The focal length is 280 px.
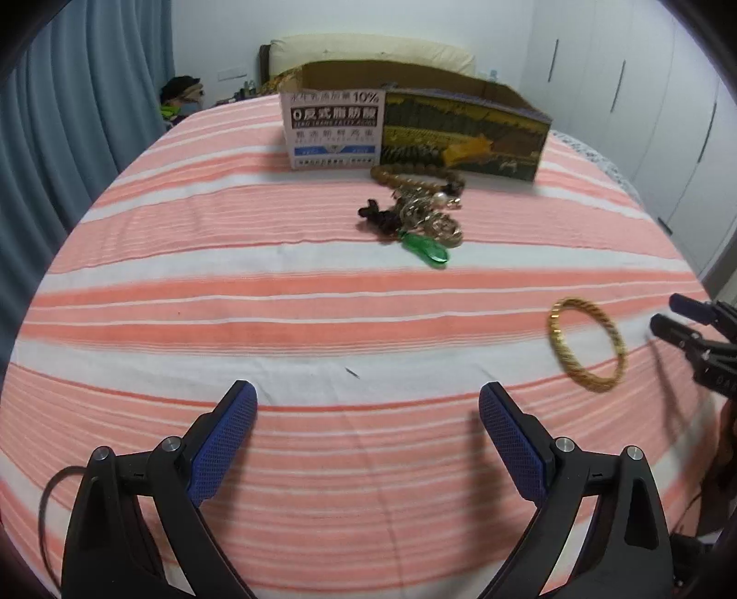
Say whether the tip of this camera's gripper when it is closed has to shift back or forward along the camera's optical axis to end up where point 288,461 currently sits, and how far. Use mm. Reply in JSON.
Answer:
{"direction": "back", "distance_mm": 30}

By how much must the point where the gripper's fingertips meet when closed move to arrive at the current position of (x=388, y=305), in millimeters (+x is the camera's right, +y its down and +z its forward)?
(12, -35, 22)

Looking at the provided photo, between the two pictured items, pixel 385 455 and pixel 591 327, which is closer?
pixel 385 455

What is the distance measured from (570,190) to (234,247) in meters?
0.39

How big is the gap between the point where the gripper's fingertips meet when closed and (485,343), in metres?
0.07

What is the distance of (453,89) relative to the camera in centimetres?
32.9

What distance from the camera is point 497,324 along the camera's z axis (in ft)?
0.48

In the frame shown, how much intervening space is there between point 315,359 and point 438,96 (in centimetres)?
23.4

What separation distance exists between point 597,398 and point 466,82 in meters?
0.44

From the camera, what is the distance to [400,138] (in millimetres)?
230

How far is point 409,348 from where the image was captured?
0.14 metres

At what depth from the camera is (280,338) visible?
0.447ft

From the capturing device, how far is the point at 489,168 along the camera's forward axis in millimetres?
258

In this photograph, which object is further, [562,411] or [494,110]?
[494,110]

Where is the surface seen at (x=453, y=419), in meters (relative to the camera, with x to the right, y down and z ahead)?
(0.039, 0.050, 0.115)

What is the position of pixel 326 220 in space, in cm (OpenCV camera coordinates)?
(-2.8, -6.0, 19.6)

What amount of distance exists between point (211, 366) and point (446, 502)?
4.88 inches

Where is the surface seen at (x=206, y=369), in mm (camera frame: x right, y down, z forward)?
(-79, 32, 122)

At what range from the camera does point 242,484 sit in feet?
0.30

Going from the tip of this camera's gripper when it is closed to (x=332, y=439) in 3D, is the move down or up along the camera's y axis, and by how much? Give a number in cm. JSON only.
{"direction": "down", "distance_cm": 2.1}

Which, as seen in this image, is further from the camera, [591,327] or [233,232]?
[233,232]

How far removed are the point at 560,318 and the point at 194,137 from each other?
53.2 centimetres

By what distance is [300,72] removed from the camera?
28.6 cm

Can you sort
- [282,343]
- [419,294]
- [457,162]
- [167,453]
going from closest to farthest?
[167,453]
[282,343]
[419,294]
[457,162]

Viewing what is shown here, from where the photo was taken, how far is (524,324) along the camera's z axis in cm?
14.8

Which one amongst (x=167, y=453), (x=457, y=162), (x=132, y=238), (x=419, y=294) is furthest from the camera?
(x=457, y=162)

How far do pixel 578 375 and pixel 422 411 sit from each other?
95 millimetres
